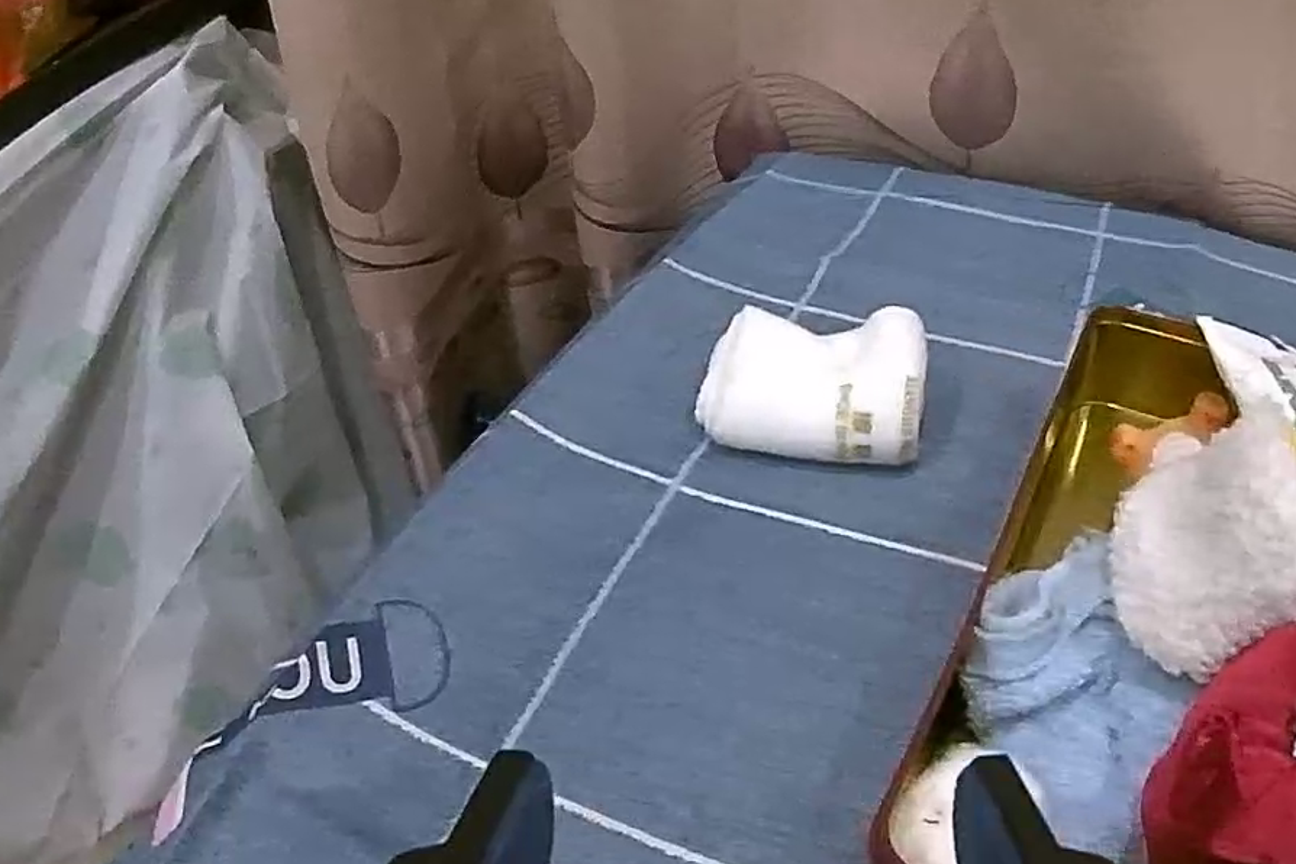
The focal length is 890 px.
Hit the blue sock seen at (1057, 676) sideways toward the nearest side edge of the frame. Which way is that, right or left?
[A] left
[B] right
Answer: [B]
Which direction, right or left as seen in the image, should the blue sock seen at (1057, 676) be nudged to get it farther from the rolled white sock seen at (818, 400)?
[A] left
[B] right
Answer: [B]
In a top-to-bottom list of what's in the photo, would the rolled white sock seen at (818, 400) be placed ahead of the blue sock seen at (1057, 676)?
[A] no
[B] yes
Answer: [B]
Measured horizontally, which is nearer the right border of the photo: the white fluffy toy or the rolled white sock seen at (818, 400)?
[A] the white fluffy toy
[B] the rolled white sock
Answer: [A]
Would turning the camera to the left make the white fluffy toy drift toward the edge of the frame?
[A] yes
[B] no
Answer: [A]
